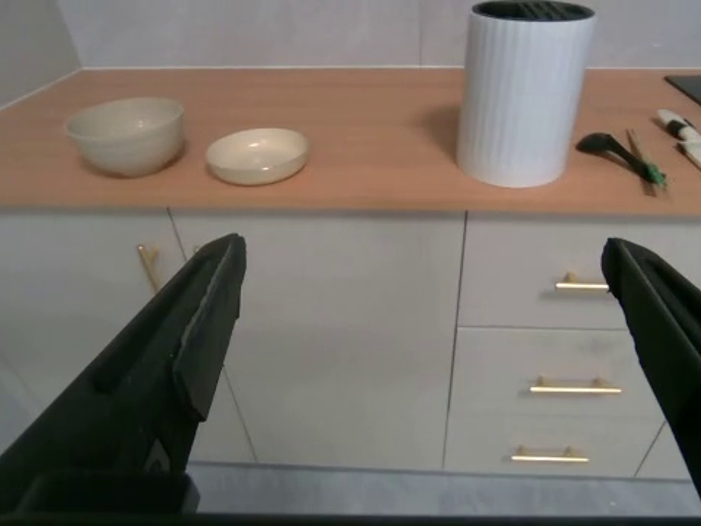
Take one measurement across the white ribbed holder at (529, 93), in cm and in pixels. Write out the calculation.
Actual span ≈ 11.7 cm
Edges: (465, 88), (578, 98)
Apparent span = √((578 − 465)² + (98 − 88)²) = 113 px
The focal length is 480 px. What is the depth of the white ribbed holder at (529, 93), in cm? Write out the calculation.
Depth = focal length × actual span ÷ apparent span = 480 × 11.7 ÷ 113 = 49.7 cm
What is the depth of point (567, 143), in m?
0.528
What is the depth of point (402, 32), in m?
0.908
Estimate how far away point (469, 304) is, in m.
0.628
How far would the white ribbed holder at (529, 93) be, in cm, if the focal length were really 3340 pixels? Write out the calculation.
Depth = focal length × actual span ÷ apparent span = 3340 × 11.7 ÷ 113 = 345.8 cm
